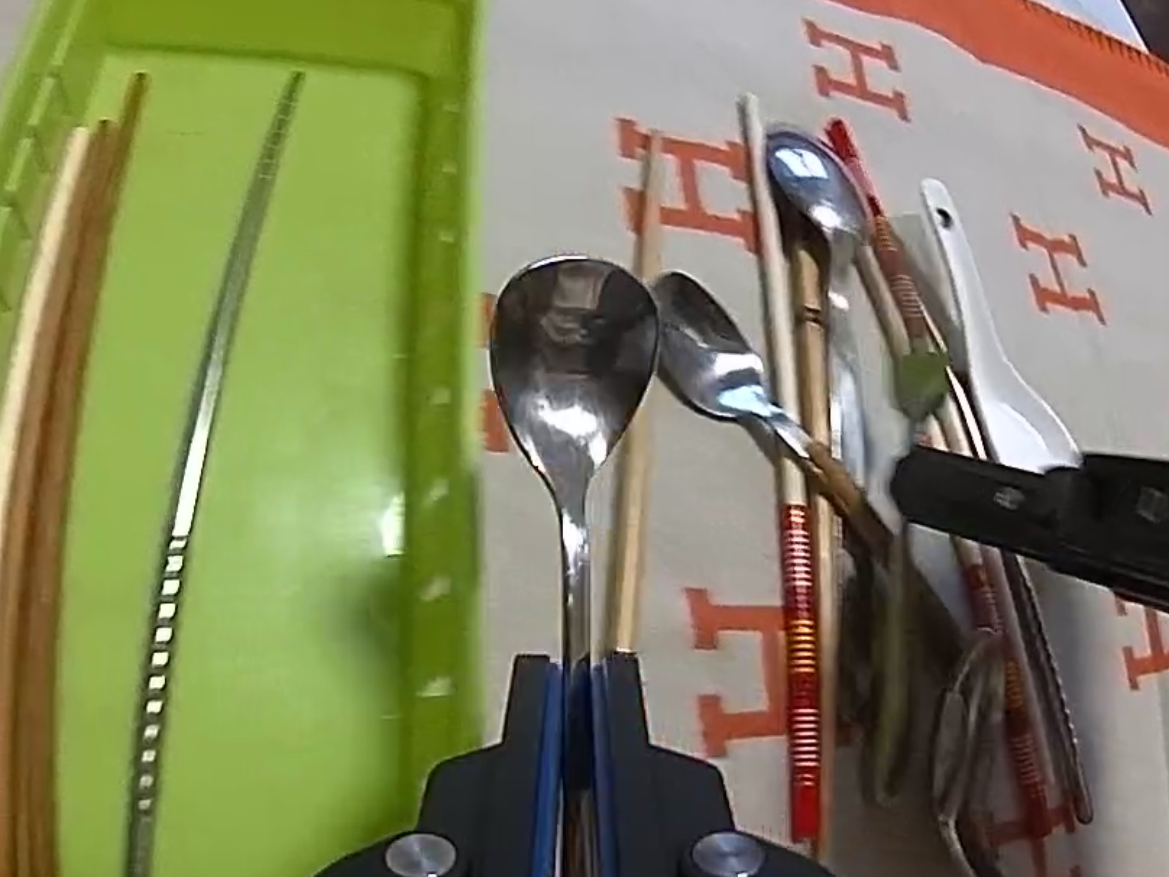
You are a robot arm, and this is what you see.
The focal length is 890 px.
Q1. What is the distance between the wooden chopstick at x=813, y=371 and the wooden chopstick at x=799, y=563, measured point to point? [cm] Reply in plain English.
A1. The wooden chopstick at x=813, y=371 and the wooden chopstick at x=799, y=563 are 6.0 centimeters apart.

